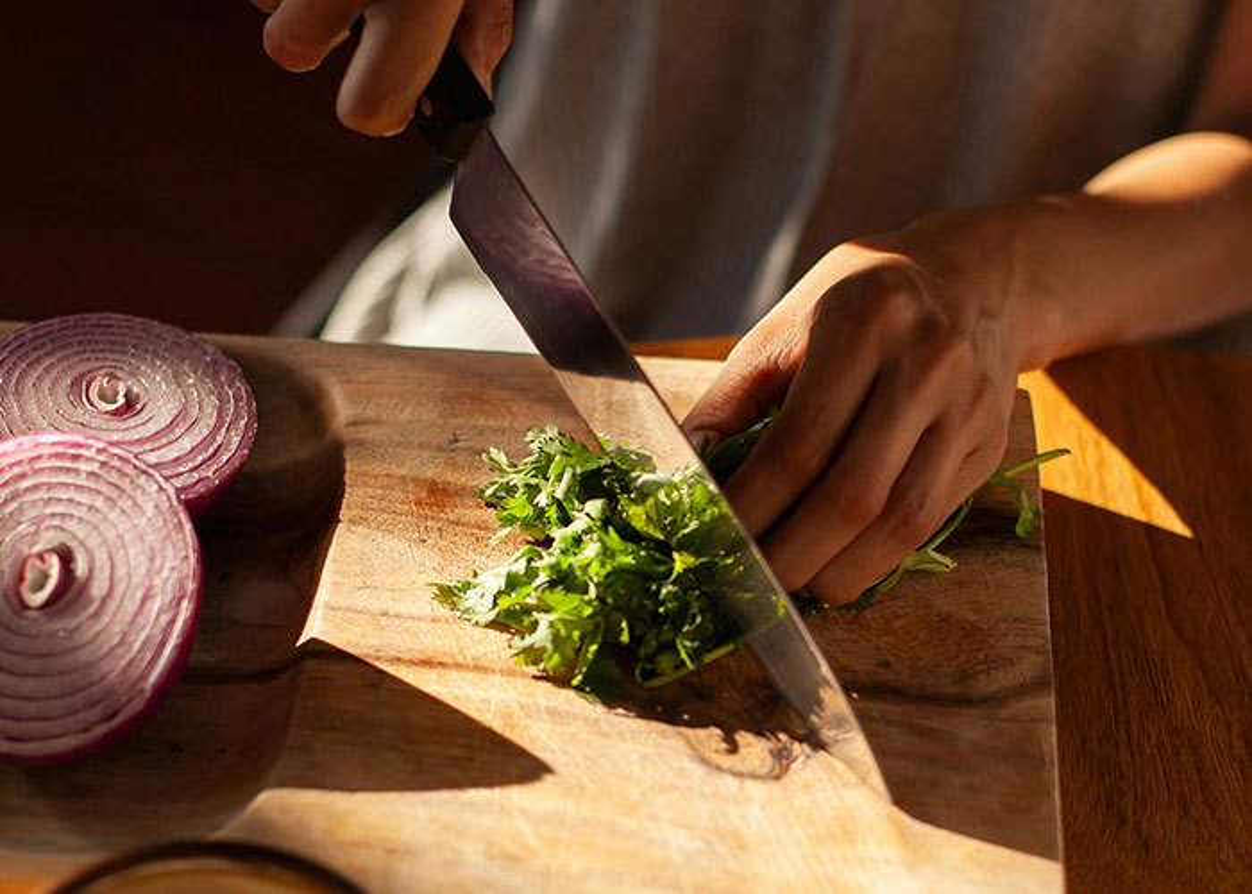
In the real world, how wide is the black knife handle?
roughly 0.022 meters

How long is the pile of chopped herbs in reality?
roughly 0.179 meters

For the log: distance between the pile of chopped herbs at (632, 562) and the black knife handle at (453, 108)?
roughly 0.143 meters

